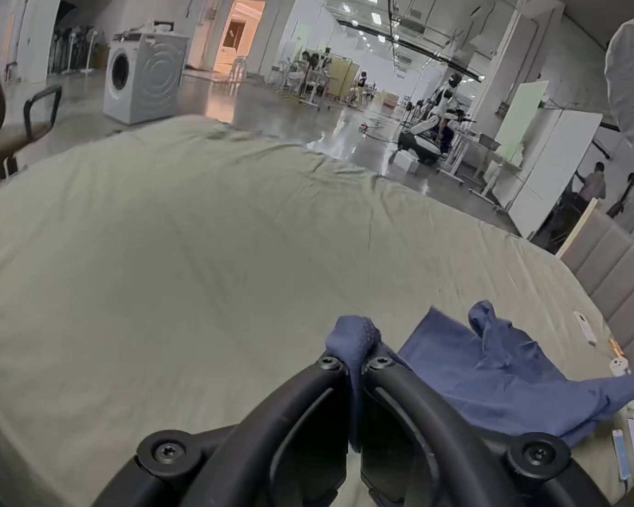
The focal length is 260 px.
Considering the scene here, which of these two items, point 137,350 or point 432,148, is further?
point 432,148

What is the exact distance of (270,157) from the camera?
789 mm

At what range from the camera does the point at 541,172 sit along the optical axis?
2.31 metres

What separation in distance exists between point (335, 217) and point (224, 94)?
4358mm

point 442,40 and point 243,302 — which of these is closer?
point 243,302

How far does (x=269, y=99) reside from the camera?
4.27 metres

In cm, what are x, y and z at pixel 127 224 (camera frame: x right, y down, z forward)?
(-34.0, -4.3, 39.1)

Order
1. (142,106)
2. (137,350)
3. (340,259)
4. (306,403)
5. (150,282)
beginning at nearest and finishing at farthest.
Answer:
(306,403), (137,350), (150,282), (340,259), (142,106)

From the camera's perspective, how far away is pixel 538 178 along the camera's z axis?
2.36 meters

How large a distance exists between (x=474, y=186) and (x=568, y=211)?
71.47 inches

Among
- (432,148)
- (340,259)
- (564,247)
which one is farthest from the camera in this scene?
(432,148)

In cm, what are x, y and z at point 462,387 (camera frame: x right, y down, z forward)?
(20.1, 20.1, 30.8)

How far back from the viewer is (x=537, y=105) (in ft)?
7.92

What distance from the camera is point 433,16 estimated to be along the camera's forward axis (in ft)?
15.20

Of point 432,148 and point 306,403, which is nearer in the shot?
point 306,403

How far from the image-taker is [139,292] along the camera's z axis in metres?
0.31

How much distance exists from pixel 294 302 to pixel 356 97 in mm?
7079

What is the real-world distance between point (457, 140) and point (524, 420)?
5.12 metres

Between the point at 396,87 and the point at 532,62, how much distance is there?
366.6 cm

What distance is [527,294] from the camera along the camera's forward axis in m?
0.60

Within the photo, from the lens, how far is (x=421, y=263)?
0.56m

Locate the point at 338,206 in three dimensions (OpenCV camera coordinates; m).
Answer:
(0.054, -0.119, 0.658)

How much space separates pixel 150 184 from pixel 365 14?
318.20 inches
